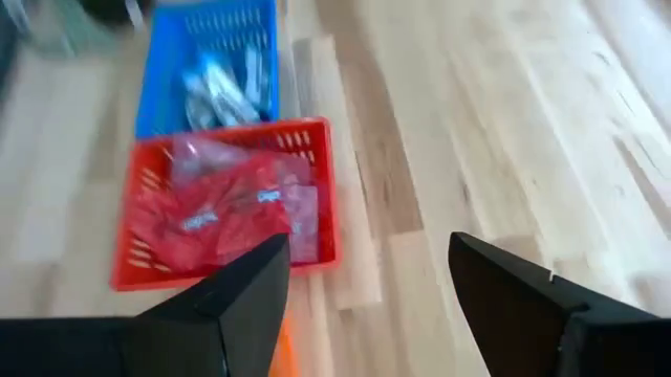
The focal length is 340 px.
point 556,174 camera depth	28.9 cm
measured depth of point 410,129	32.1 cm
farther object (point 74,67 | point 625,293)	Point 74,67
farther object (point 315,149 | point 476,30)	Point 476,30
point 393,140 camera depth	31.8 cm
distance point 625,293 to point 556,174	10.2 cm
